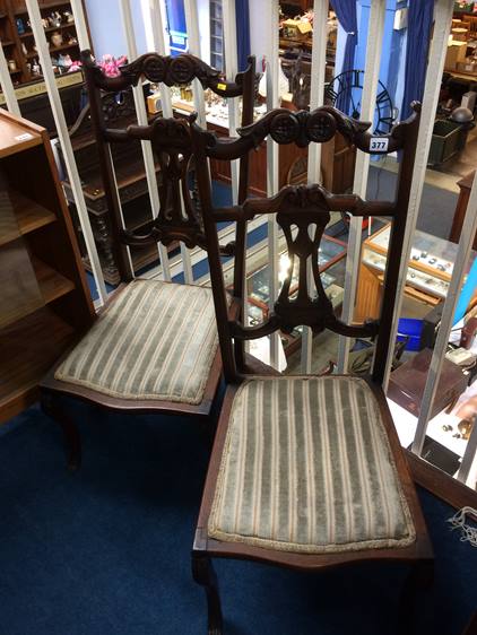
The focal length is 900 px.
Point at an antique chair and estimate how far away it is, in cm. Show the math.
Position in the image: (310, 425)
Edges: (305, 570), (319, 109)
Span in pixels = √((319 − 305)² + (570 − 109)²) = 461 px
Real span ≈ 84.7 cm
Depth = focal length × real span ÷ span in pixels = 900 × 84.7 ÷ 461 = 165.4 cm
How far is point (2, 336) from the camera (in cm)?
224.4
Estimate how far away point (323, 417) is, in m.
1.760
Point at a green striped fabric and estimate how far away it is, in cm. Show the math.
Position in the image: (308, 469)
Edges: (231, 426), (414, 530)
Span in pixels = √((414 − 231)² + (530 − 426)²) = 210 px
Real span ≈ 39.1 cm
Depth = focal length × real span ÷ span in pixels = 900 × 39.1 ÷ 210 = 167.6 cm
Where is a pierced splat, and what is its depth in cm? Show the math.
Position in the image: (303, 248)
Edges: (302, 323), (305, 185)
Span in pixels = √((305 − 302)² + (323 − 185)²) = 138 px
Real span ≈ 25.9 cm
Depth = focal length × real span ÷ span in pixels = 900 × 25.9 ÷ 138 = 168.9 cm
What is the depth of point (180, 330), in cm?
203.0
